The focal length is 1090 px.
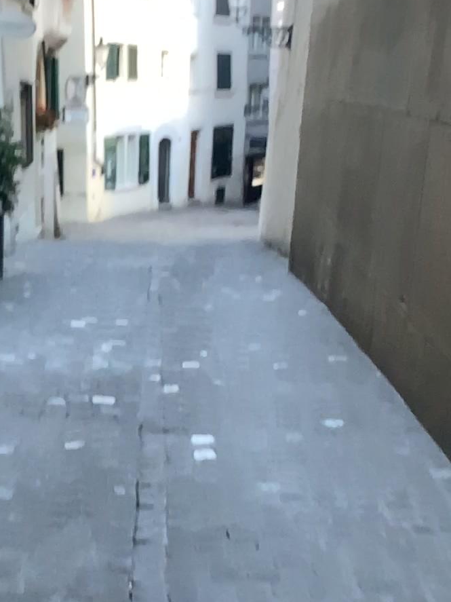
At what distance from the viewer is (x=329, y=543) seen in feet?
11.1

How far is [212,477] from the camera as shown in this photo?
13.3 ft

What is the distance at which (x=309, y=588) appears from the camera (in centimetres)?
303

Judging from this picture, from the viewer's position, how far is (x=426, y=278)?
4.85 m

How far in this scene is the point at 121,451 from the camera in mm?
4330
